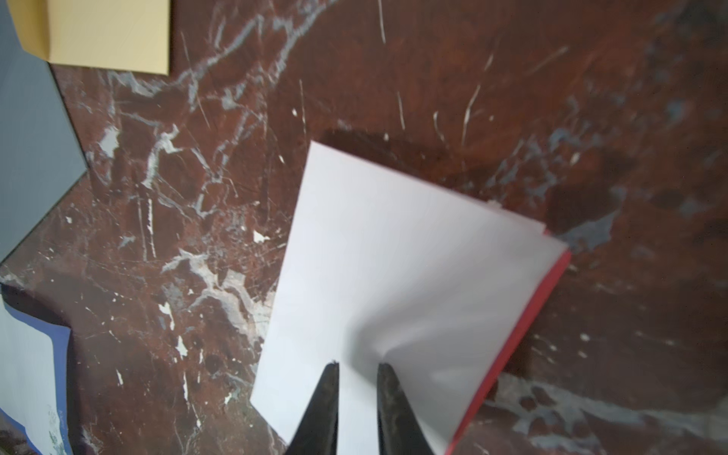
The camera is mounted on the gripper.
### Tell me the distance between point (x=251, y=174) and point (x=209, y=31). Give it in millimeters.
63

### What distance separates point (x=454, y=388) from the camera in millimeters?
88

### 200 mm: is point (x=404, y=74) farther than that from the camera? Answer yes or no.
No

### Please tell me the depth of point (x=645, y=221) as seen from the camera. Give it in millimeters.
71

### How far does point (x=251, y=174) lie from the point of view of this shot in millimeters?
118

